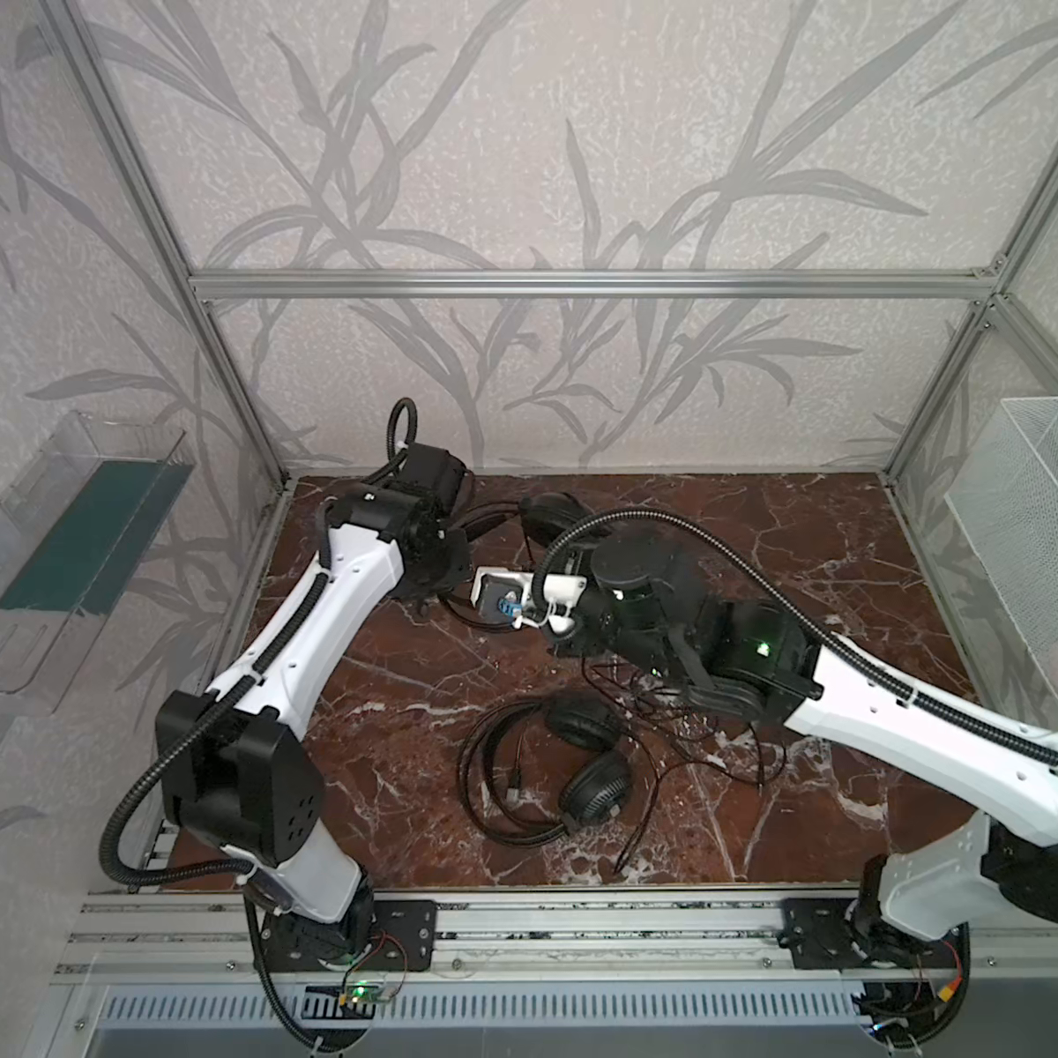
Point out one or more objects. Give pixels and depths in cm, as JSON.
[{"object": "green mat in bin", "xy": [106, 531], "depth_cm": 66.5}, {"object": "aluminium frame crossbar", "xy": [209, 287], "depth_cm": 95.6}]
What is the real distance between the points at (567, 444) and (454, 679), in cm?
49.8
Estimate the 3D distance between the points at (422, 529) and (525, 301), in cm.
55.1
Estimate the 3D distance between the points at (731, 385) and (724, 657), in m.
0.786
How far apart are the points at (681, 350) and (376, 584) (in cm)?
73.0
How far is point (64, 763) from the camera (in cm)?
75.2
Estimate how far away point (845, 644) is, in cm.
44.6
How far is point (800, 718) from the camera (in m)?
0.446
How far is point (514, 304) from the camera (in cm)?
101.8
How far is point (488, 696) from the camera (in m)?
0.953
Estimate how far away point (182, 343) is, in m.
0.984
